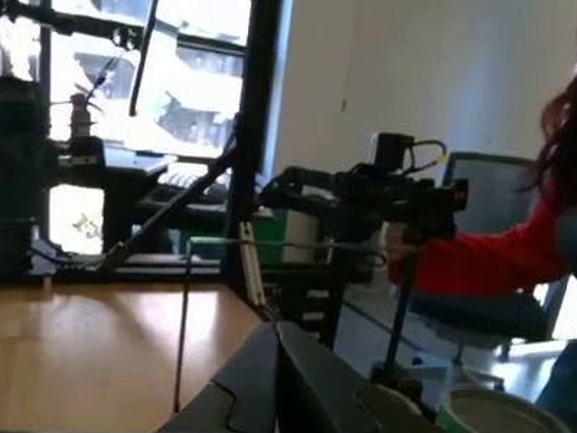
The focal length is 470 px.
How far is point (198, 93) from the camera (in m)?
3.30
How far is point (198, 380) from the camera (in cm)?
50.1
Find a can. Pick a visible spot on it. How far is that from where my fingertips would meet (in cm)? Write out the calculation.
Where the fingertips would meet: at (272, 343), depth ≈ 11.0 cm
Can: at (482, 414), depth ≈ 25.6 cm
Ahead = object depth - fingertip depth = 25.6 - 11.0 = 14.6 cm
Right of the fingertips ≈ 13.0 cm
Down from the fingertips ≈ 6.6 cm
Distance = √(ahead² + right² + down²) = √(14.6² + 13.0² + 6.6²) = 20.6 cm
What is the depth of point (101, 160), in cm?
60.0
